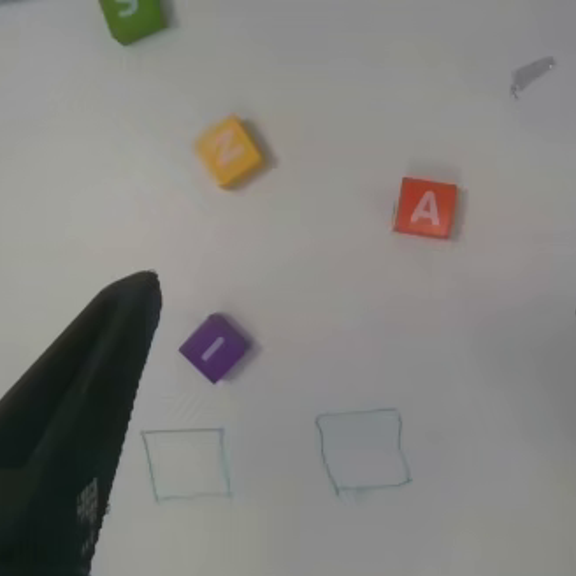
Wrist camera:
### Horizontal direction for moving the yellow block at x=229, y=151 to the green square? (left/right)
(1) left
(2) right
(1)

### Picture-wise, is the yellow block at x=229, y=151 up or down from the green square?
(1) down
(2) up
(1)

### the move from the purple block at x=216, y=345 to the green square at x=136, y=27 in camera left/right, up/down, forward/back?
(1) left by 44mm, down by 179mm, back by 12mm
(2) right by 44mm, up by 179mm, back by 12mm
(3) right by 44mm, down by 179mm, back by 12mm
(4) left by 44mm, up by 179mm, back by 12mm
(4)

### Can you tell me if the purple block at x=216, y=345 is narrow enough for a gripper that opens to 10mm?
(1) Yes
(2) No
(2)

